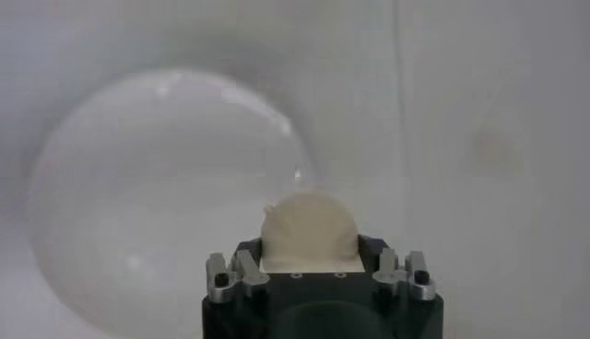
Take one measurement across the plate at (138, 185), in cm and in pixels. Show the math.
Physical span: about 30.6 cm
Edge pixels: (76, 310), (229, 79)
Apparent span = sqrt((229 - 76)^2 + (310 - 79)^2) = 277 px
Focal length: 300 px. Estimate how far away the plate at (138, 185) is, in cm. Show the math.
Depth = focal length * physical span / apparent span = 300 * 30.6 / 277 = 33.1 cm
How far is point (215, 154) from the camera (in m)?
0.370
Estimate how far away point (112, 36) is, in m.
0.330
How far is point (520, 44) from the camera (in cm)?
40.5
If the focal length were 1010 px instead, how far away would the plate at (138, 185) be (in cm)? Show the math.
Depth = focal length * physical span / apparent span = 1010 * 30.6 / 277 = 111.6 cm
